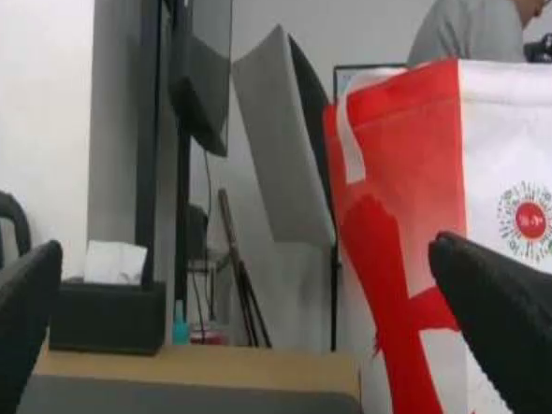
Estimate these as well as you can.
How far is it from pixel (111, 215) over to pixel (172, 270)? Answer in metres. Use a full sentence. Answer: The straight-line distance between pixel (111, 215) and pixel (172, 270) is 0.495 m.
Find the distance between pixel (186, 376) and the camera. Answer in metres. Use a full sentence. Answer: The camera sees pixel (186, 376) at a depth of 0.732 m.
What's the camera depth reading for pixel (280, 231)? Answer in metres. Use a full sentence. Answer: Judging by eye, pixel (280, 231) is 2.322 m from the camera.
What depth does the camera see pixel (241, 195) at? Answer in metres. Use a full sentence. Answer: Pixel (241, 195) lies at roughly 3.614 m from the camera.
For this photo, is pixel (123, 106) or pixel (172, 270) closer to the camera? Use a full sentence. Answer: From the camera's viewpoint, the closer of pixel (123, 106) and pixel (172, 270) is pixel (123, 106).
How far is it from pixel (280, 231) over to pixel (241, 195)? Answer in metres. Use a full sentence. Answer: The Euclidean distance from pixel (280, 231) to pixel (241, 195) measures 1.334 m.
